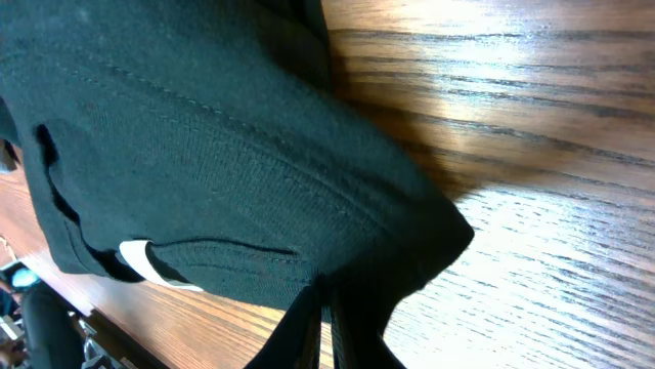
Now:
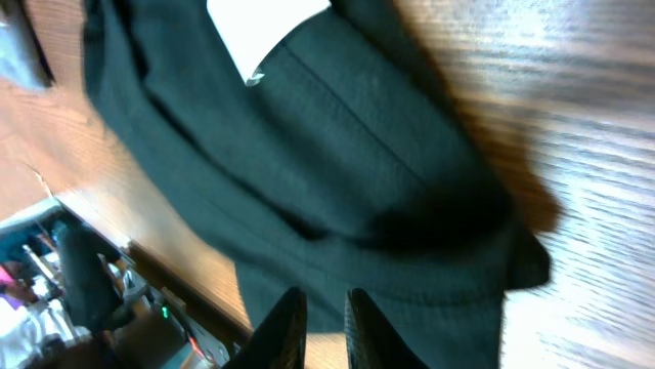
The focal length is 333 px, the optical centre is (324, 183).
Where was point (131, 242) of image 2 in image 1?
[93, 310]
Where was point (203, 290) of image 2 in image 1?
[162, 357]
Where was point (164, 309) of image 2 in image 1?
out of view
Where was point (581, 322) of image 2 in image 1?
out of view
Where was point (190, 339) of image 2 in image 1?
out of view
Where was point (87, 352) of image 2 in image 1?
out of view
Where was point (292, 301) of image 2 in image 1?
on the gripper
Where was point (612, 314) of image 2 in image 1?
out of view
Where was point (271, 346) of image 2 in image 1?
on the gripper
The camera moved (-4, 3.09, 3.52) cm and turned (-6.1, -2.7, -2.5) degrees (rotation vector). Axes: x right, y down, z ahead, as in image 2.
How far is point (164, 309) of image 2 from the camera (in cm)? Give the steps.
Same point in image 1: out of view, so can't triangulate
Estimated depth: about 38.5 cm
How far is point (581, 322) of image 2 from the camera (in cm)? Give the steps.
Same point in image 1: out of view, so can't triangulate
Estimated depth: about 12.2 cm
